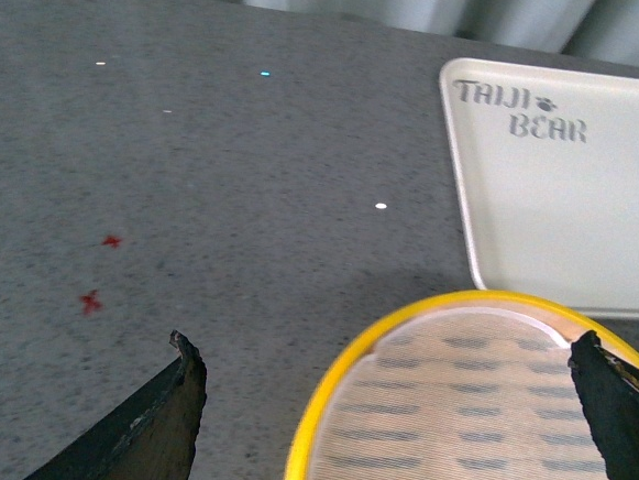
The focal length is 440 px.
the yellow-rimmed wooden steamer basket at column 444, row 418 lateral side relative to the gripper: Right
fingertip plane to the yellow-rimmed wooden steamer basket at column 444, row 418: 9 centimeters
wrist image vertical delta from the gripper's centerline to the yellow-rimmed wooden steamer basket at column 444, row 418: Down by 13 centimeters
